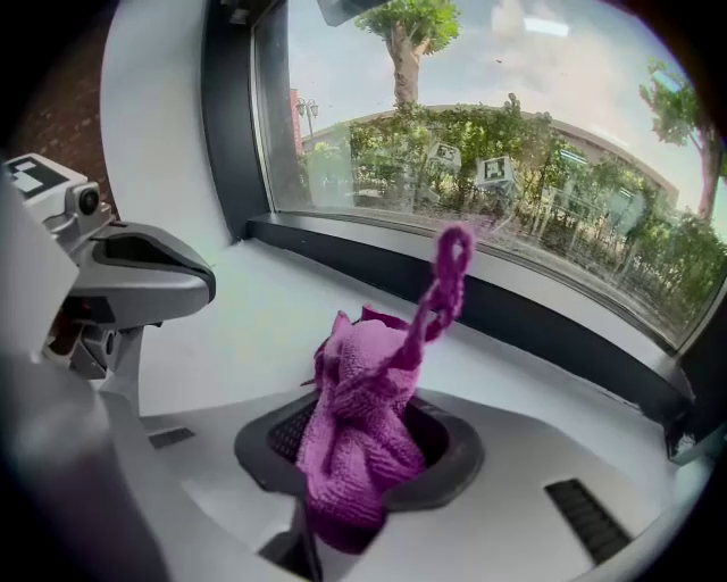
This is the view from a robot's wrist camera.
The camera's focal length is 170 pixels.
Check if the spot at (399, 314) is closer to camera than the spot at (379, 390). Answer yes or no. no
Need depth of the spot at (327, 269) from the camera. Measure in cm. 24.4
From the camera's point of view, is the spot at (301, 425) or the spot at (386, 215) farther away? spot at (386, 215)
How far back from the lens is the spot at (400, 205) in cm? 22.6
